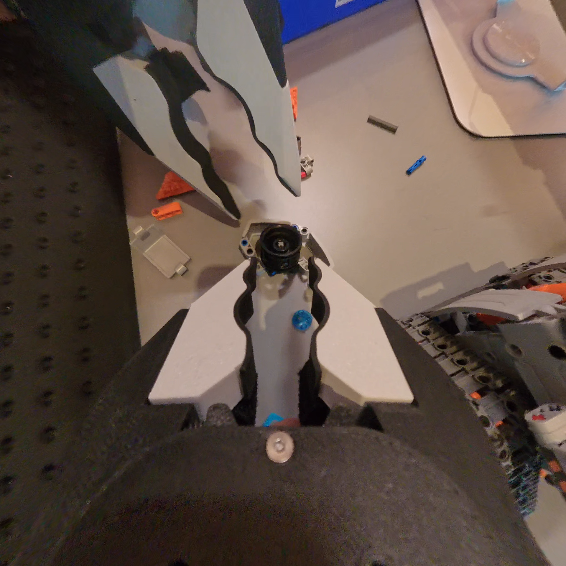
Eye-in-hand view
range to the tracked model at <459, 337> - 0.144 meters
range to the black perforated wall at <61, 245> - 0.174 meters
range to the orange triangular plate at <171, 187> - 0.206 meters
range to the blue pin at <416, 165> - 0.227 meters
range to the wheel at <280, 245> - 0.162 meters
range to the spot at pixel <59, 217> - 0.179 meters
